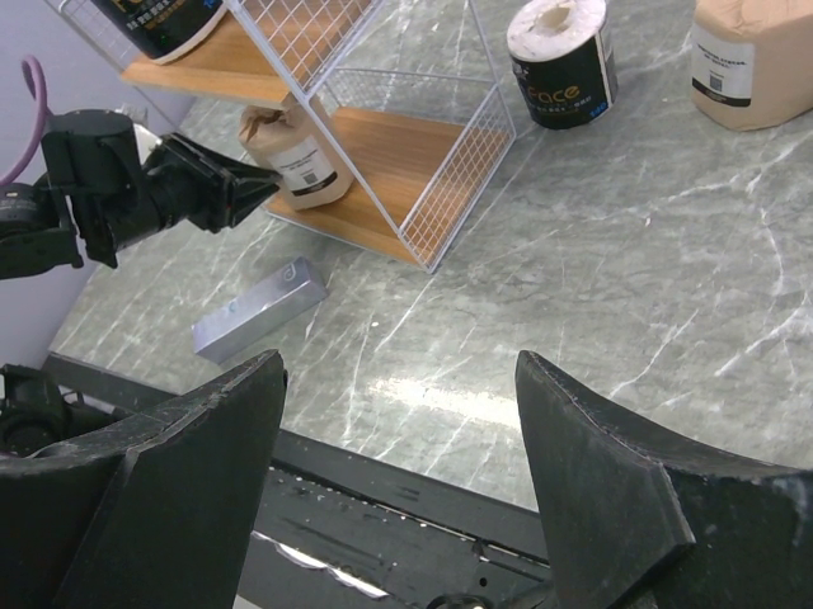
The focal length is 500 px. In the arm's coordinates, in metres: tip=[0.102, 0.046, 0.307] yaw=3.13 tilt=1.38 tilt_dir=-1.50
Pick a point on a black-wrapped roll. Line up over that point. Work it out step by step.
Black-wrapped roll: pixel (165, 28)
Where the gripper would land: (573, 489)
Offset right in the image ≈ -0.252 m
Offset up in the image ≈ 0.360 m
Image right, in the arm's axes = (cos(yaw), sin(yaw)) = (cos(3.13), sin(3.13)) = (-1.000, 0.012)
Image up, in the arm's axes = (-sin(yaw), cos(yaw)) = (-0.012, -1.000)
Move = offset right × image right + offset up × image up = -0.252 × (-1.000, 0.012) + 0.360 × (-0.012, -1.000) = (0.248, -0.363) m
New position = tip + move = (0.102, 0.046) + (0.248, -0.363) = (0.350, -0.317) m
Length of the move = √(0.248² + (-0.363)²) = 0.440 m
Lined up before moving (within 0.02 m)? 0.440 ≥ 0.02, so no
